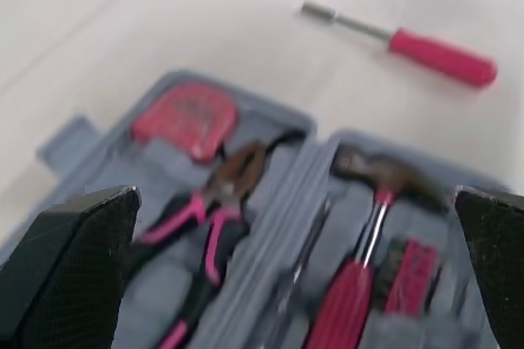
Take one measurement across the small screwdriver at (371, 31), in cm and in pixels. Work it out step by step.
Real size ≈ 17.7 cm
Endpoints: (302, 5), (494, 77)
Size in the image = √((494 − 302)² + (77 − 5)²) = 205 px
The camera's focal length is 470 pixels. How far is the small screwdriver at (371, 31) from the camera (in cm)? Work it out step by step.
Depth = focal length × real size ÷ size in the image = 470 × 17.7 ÷ 205 = 40.6 cm
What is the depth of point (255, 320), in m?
0.235
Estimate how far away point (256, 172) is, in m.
0.293
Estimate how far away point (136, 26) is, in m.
0.404
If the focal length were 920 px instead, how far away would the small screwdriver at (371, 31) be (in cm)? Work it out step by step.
Depth = focal length × real size ÷ size in the image = 920 × 17.7 ÷ 205 = 79.4 cm
